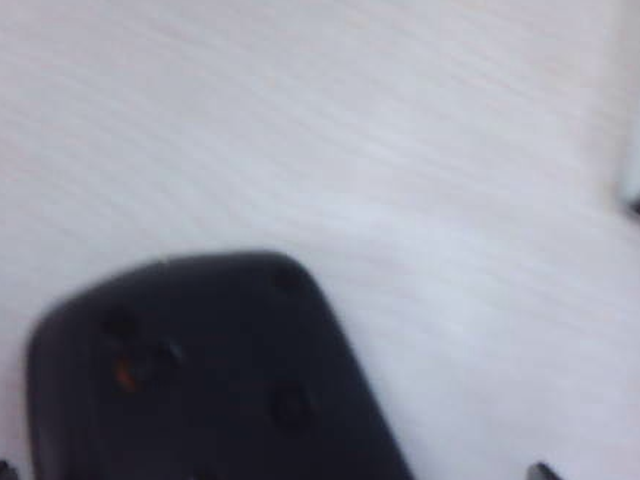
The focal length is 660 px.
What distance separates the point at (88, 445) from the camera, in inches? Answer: Approximately 4.1 in.
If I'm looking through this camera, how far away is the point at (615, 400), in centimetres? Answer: Approximately 15.6 cm.
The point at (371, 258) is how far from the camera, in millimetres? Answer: Approximately 153 mm.
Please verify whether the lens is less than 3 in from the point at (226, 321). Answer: No.
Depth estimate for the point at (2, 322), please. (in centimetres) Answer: Approximately 13.7 cm.
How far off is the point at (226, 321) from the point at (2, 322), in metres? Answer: Approximately 0.051 m.
